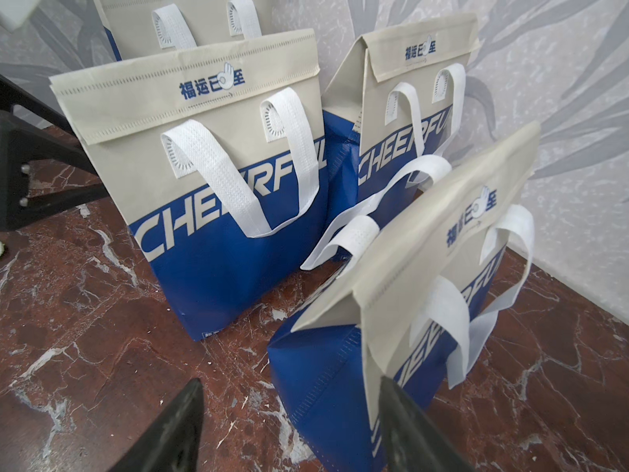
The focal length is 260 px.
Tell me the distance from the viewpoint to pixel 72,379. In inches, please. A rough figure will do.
10 inches.

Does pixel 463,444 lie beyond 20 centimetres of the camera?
Yes.

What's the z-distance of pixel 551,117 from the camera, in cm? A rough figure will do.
42 centimetres.

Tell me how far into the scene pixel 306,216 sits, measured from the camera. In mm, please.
289 millimetres.

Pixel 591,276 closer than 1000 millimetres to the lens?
Yes.

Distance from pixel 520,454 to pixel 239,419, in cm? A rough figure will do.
32 centimetres.

